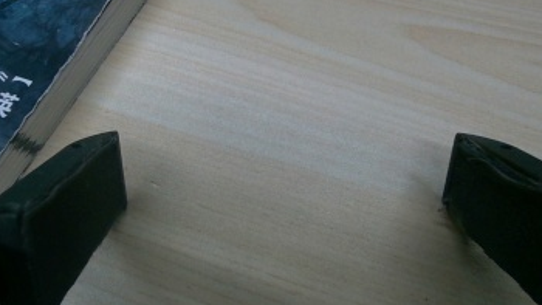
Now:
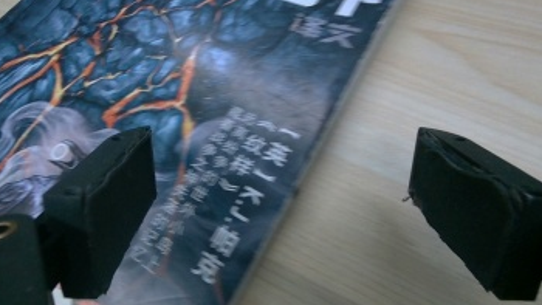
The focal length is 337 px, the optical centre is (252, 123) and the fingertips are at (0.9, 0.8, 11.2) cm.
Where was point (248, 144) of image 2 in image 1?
out of view
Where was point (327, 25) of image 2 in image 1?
out of view
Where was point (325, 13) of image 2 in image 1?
out of view
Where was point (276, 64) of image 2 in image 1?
[24, 11]
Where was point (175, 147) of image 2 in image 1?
out of view
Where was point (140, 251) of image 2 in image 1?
out of view
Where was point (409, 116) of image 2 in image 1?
[174, 56]
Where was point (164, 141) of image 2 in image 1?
out of view
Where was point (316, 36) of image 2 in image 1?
out of view
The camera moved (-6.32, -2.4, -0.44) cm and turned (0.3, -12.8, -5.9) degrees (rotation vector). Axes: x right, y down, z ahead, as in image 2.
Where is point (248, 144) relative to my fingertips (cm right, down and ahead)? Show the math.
Same point in image 1: out of view, so can't triangulate
Depth by eye: about 13.6 cm
Right of the camera = (x - centre x) * depth / focal length = (248 - 252) * 13.6 / 337 = -0.2 cm
Down from the camera = (y - centre y) * depth / focal length = (144 - 123) * 13.6 / 337 = 0.8 cm
Offset = (right, down, depth) - fingertips = (-0.2, 0.8, 13.6) - (0.9, 0.8, 11.2) = (-1.1, 0.0, 2.4) cm
Between the fingers? no
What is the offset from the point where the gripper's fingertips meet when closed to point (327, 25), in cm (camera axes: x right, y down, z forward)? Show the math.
Same point in image 1: out of view, so can't triangulate
Depth by eye: about 15.9 cm
Right of the camera = (x - centre x) * depth / focal length = (327 - 252) * 15.9 / 337 = 3.5 cm
Down from the camera = (y - centre y) * depth / focal length = (25 - 123) * 15.9 / 337 = -4.6 cm
Offset = (right, down, depth) - fingertips = (3.5, -4.6, 15.9) - (0.9, 0.8, 11.2) = (2.6, -5.4, 4.7) cm
Between the fingers? no
